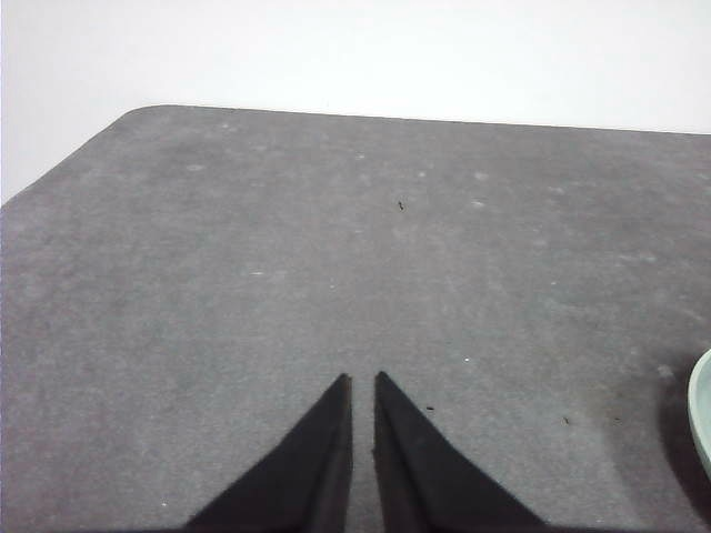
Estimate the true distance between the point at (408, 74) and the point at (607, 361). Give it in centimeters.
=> 49.8 centimeters
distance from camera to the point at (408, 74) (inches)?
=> 26.9 inches
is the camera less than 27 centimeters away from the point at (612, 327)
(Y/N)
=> N
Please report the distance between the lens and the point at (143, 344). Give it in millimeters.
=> 303 millimeters
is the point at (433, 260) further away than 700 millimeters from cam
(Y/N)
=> N
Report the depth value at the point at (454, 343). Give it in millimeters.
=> 318 millimeters
